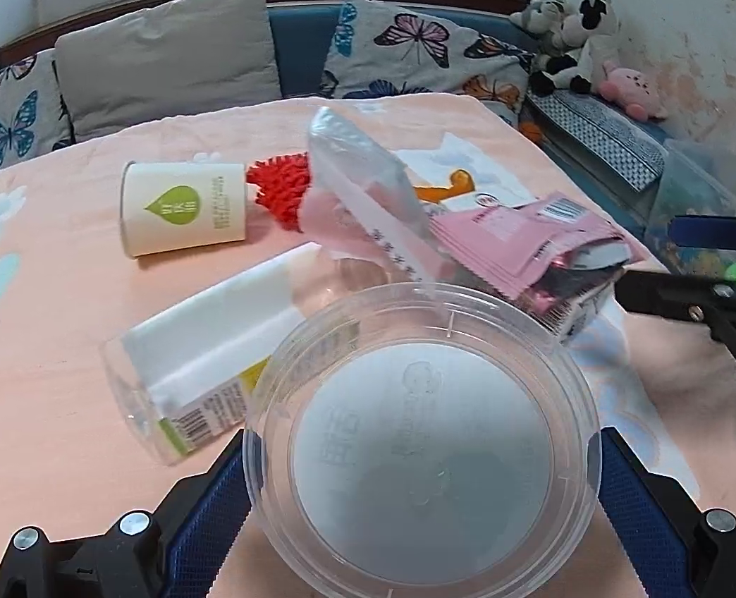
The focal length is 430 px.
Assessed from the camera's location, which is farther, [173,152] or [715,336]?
[173,152]

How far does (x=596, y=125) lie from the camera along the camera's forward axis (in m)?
1.001

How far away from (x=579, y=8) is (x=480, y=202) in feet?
4.121

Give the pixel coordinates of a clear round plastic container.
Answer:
(421, 448)

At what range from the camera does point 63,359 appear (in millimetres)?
217

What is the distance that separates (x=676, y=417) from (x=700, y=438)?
0.069ft

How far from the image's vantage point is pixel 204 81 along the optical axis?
935 millimetres

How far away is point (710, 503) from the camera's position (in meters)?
0.157

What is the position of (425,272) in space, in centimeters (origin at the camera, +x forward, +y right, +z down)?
(18.0, 2.4, -1.1)

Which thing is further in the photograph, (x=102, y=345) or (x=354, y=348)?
(x=102, y=345)

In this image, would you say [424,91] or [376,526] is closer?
[376,526]

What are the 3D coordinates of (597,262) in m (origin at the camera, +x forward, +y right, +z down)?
(0.200, 0.116, -0.020)

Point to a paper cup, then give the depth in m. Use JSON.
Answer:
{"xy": [182, 208], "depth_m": 0.246}

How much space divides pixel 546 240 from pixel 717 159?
3.513 ft

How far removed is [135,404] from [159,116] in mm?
995

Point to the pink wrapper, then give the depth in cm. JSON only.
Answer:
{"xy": [524, 244], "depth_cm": 17.8}

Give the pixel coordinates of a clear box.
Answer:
[199,357]

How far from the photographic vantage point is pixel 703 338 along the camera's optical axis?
0.793 ft

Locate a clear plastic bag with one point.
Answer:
(362, 173)

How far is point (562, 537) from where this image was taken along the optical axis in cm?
9.5

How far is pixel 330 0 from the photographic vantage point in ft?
3.968

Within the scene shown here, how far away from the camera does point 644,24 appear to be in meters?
0.919
